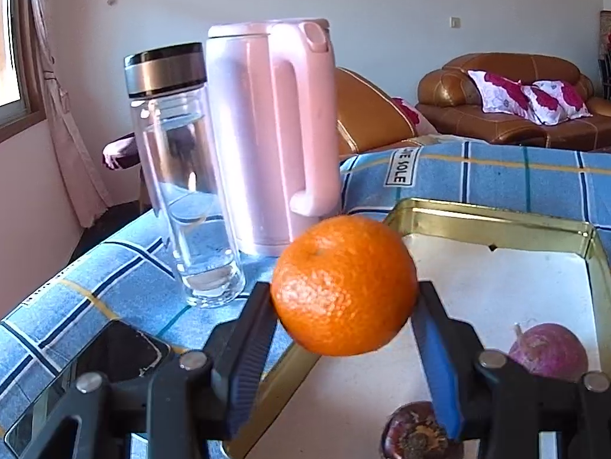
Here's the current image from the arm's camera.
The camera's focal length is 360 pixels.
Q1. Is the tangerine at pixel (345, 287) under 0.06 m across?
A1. Yes

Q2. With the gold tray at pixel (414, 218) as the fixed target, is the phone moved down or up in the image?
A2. Up

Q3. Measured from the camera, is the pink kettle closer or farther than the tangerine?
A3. Farther

